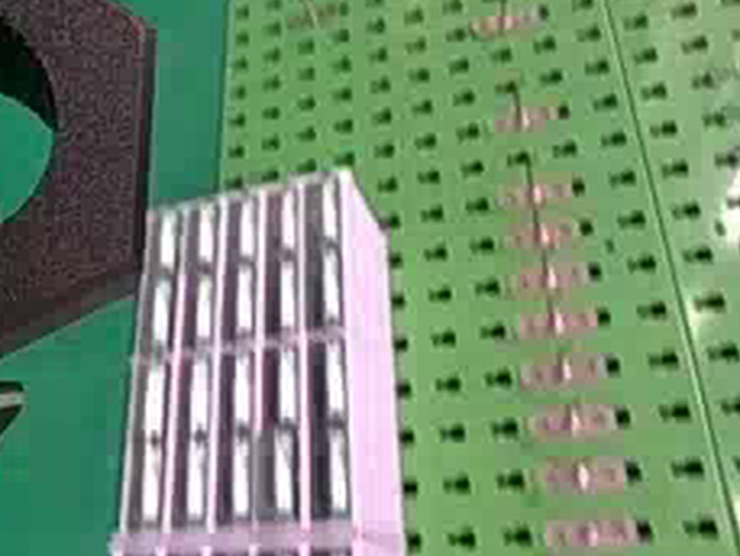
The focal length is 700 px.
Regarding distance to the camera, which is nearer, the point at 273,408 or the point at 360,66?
the point at 273,408

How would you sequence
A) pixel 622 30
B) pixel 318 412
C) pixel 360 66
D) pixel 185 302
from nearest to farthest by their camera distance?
pixel 318 412 < pixel 185 302 < pixel 622 30 < pixel 360 66

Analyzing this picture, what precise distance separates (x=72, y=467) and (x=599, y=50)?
70.8cm

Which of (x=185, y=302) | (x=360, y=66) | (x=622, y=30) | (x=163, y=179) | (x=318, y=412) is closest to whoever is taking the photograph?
(x=318, y=412)

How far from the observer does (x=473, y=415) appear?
688 millimetres

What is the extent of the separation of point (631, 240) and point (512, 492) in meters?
0.277

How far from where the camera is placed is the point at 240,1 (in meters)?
1.038

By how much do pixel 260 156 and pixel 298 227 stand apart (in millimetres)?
292

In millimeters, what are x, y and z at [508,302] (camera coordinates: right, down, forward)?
(139, 25, 728)

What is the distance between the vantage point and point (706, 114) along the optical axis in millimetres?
758

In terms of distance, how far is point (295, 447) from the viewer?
561mm

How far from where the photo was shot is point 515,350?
70.4 cm

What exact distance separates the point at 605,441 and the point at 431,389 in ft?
0.550

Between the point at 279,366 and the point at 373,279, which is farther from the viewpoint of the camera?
the point at 373,279

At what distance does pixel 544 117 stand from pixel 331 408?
1.440 feet

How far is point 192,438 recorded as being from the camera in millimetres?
584

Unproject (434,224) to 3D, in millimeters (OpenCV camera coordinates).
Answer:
(69, -58, 789)

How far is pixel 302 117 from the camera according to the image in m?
0.909

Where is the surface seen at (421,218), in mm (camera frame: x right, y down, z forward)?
(55, -66, 798)

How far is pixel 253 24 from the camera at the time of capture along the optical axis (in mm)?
1010

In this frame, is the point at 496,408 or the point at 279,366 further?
the point at 496,408

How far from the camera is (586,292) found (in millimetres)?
710

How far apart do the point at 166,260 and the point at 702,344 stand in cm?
50.5
